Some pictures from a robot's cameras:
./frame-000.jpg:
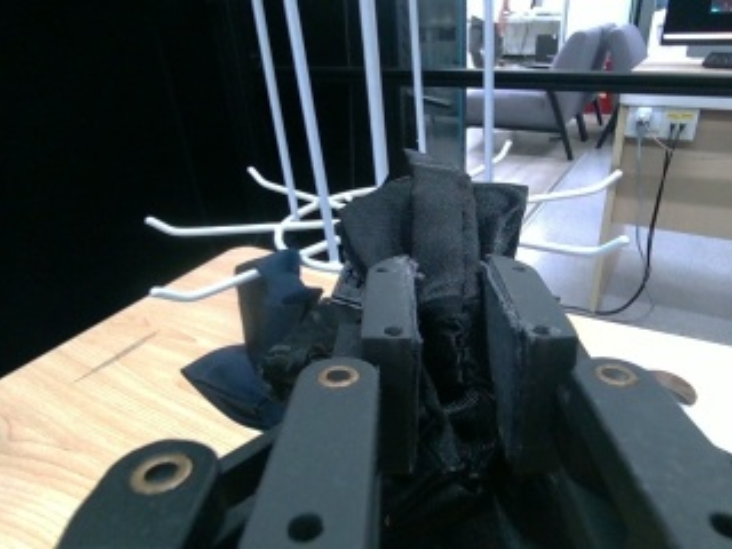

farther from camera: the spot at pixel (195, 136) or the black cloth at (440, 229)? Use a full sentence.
Comparing how far the spot at pixel (195, 136) and the black cloth at (440, 229) are from the camera, the farther is the spot at pixel (195, 136).

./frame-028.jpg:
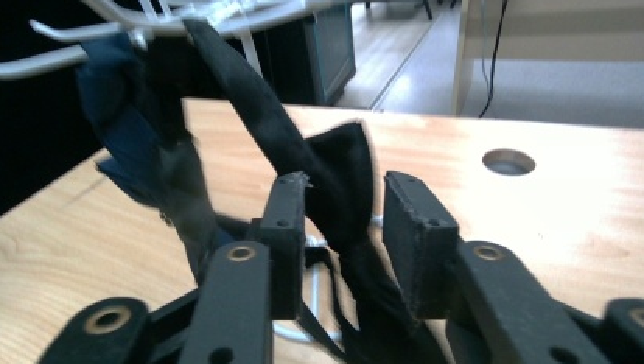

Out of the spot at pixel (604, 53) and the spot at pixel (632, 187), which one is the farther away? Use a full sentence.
Looking at the spot at pixel (604, 53) and the spot at pixel (632, 187), the one further back is the spot at pixel (604, 53).

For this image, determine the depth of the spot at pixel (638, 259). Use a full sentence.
The spot at pixel (638, 259) is at a depth of 0.8 ft.

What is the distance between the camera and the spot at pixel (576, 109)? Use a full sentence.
The image puts the spot at pixel (576, 109) at a depth of 5.1 ft.

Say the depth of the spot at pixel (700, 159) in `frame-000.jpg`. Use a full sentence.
The estimated depth of the spot at pixel (700, 159) in `frame-000.jpg` from the camera is 4.1 ft.

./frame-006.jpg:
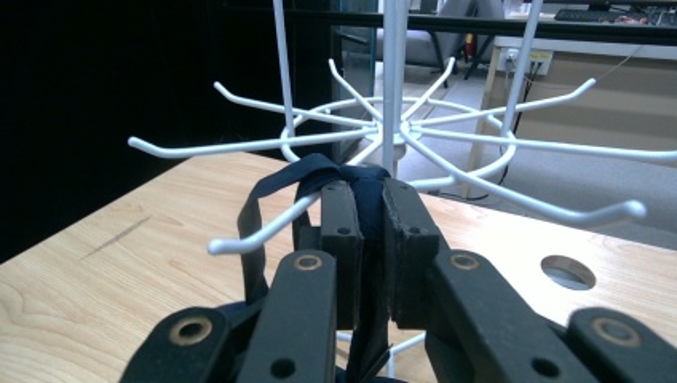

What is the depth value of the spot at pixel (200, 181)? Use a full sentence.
The depth at the spot at pixel (200, 181) is 1.7 ft.

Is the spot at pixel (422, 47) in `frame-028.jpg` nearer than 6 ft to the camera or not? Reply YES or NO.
NO

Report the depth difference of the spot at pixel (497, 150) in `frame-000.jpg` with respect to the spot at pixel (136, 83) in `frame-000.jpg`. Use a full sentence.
The depth of the spot at pixel (497, 150) in `frame-000.jpg` exceeds that of the spot at pixel (136, 83) in `frame-000.jpg` by 7.2 ft.

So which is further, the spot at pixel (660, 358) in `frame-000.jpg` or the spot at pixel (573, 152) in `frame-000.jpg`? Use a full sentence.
Out of the spot at pixel (660, 358) in `frame-000.jpg` and the spot at pixel (573, 152) in `frame-000.jpg`, the one further from the camera is the spot at pixel (573, 152) in `frame-000.jpg`.

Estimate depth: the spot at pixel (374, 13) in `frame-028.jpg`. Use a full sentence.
The distance from the camera to the spot at pixel (374, 13) in `frame-028.jpg` comes out to 11.1 ft.

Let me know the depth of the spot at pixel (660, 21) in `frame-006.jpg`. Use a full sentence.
The spot at pixel (660, 21) in `frame-006.jpg` appears at a camera distance of 4.0 ft.

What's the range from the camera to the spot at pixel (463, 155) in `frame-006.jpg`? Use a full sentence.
The distance from the camera to the spot at pixel (463, 155) in `frame-006.jpg` comes out to 6.5 ft.

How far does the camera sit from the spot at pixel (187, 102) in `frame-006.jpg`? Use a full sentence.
The camera sees the spot at pixel (187, 102) in `frame-006.jpg` at a depth of 4.3 ft.

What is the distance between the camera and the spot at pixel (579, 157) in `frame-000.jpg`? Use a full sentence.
The distance from the camera to the spot at pixel (579, 157) in `frame-000.jpg` is 10.2 ft.

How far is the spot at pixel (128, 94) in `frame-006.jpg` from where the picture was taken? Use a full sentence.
The z-distance from the camera to the spot at pixel (128, 94) in `frame-006.jpg` is 3.6 ft.

